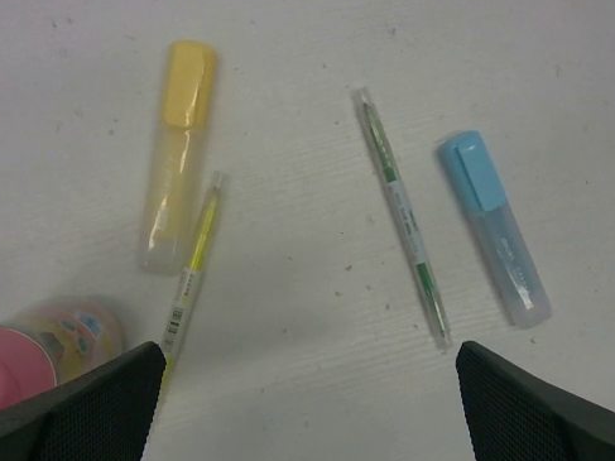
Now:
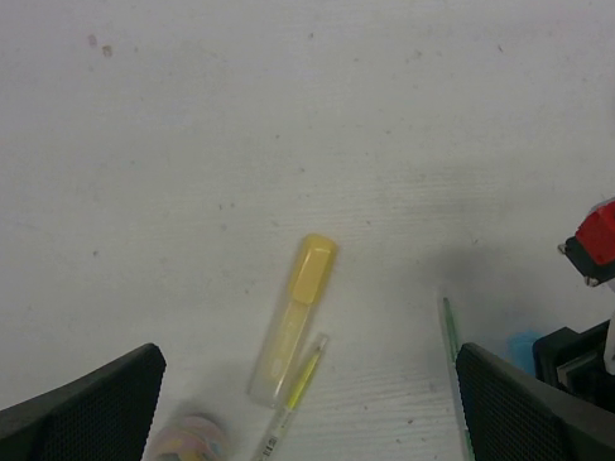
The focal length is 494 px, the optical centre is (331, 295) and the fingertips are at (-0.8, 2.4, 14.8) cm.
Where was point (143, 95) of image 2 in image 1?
out of view
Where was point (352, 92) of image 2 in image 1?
out of view
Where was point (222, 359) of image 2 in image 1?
[96, 222]
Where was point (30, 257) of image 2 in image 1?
out of view
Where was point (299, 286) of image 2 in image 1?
[172, 106]
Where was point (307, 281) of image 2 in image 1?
[179, 98]
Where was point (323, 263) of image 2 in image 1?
[199, 75]
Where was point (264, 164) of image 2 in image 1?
out of view
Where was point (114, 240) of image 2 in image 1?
out of view
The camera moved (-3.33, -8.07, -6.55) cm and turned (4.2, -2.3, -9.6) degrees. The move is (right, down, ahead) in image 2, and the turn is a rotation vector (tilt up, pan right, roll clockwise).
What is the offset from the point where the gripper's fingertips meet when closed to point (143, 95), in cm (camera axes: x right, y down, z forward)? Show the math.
Match in image 1: out of view, so can't triangulate
Depth ~ 31.9 cm
Right of the camera ~ -12.3 cm
Down from the camera ~ -13.1 cm
Offset = (right, down, depth) - fingertips = (-12.3, -13.1, 31.9) - (-0.8, 2.4, 14.8) = (-11.5, -15.5, 17.1) cm
If I closed now, would that point be between the fingertips? no
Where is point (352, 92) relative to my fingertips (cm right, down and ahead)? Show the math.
Match in image 1: out of view, so can't triangulate
Depth ~ 33.2 cm
Right of the camera = (x - centre x) * depth / focal length = (352 - 331) * 33.2 / 494 = 1.4 cm
Down from the camera = (y - centre y) * depth / focal length = (92 - 295) * 33.2 / 494 = -13.6 cm
Offset = (right, down, depth) - fingertips = (1.4, -13.6, 33.2) - (-0.8, 2.4, 14.8) = (2.2, -16.0, 18.4) cm
If I closed now, would that point be between the fingertips? no
